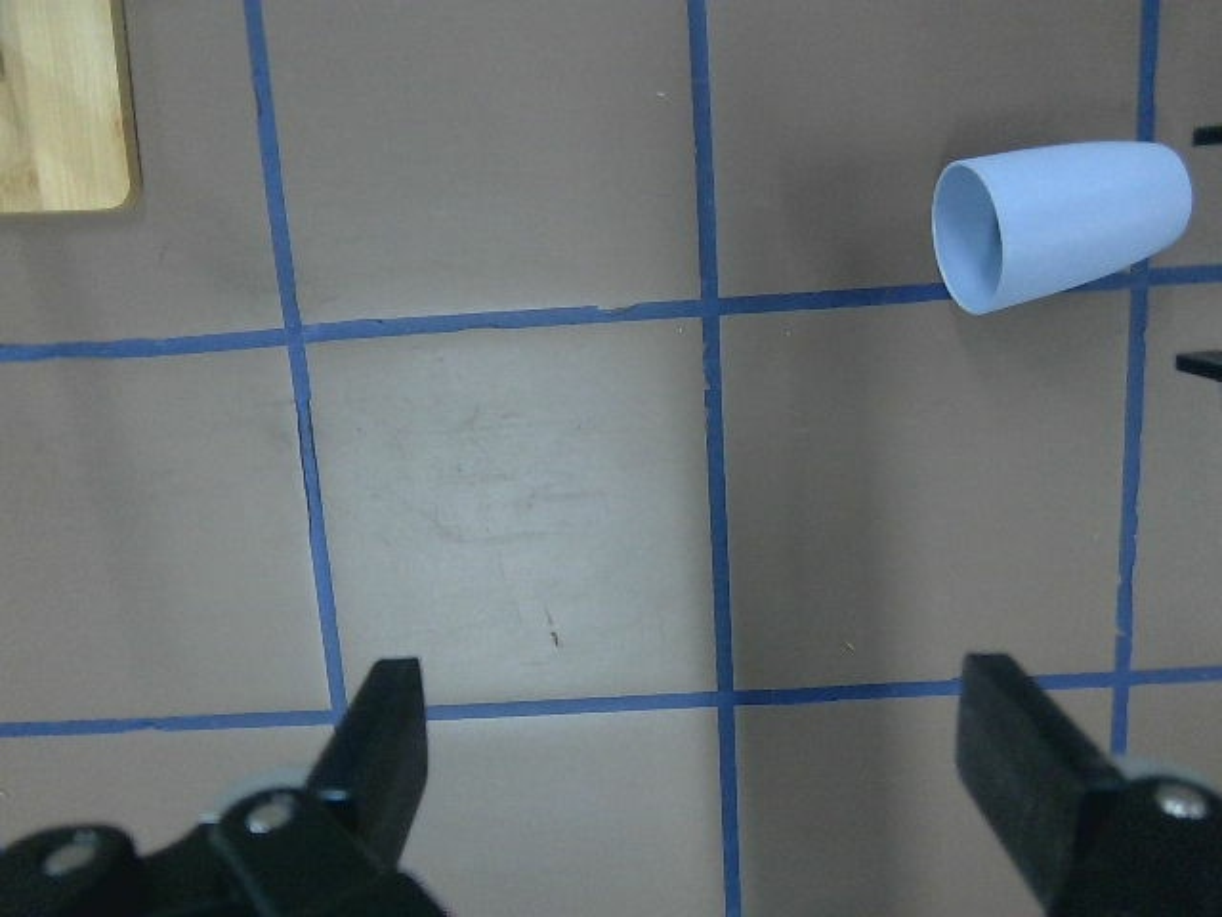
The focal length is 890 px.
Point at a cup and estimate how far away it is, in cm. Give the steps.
Position in the image: (1041, 220)
Endpoints: (1045, 147), (1079, 284)
Apparent size = √((1079 − 1045)² + (284 − 147)²) = 141 px
Real size ≈ 6.9 cm
Distance = focal length × real size ÷ apparent size = 890 × 6.9 ÷ 141 = 43.6 cm
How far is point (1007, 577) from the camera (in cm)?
52.8
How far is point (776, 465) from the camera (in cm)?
51.9
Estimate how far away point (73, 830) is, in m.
0.096
